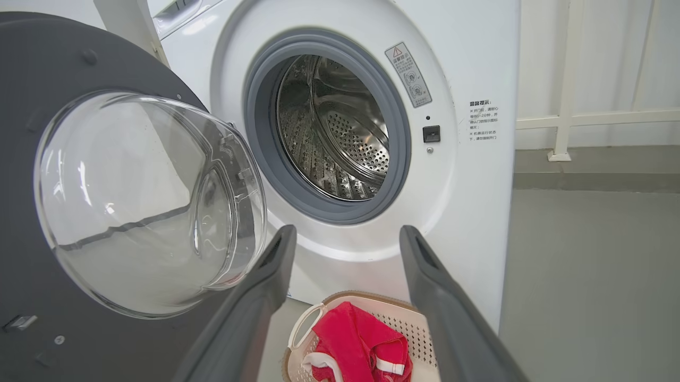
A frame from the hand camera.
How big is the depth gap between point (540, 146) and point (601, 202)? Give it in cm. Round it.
roughly 19 centimeters

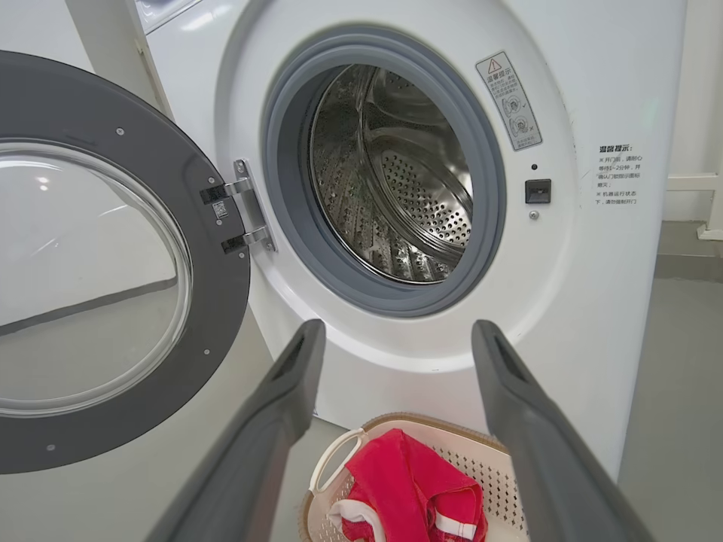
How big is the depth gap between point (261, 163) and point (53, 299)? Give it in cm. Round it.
roughly 10 centimeters

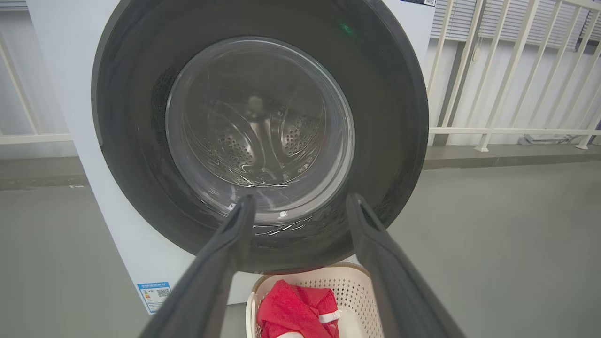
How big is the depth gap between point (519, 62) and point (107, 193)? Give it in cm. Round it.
roughly 81 centimeters

